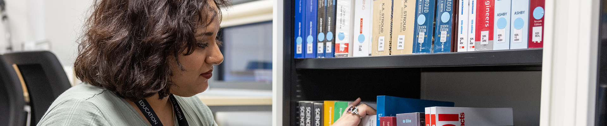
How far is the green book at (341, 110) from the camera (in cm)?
90.7
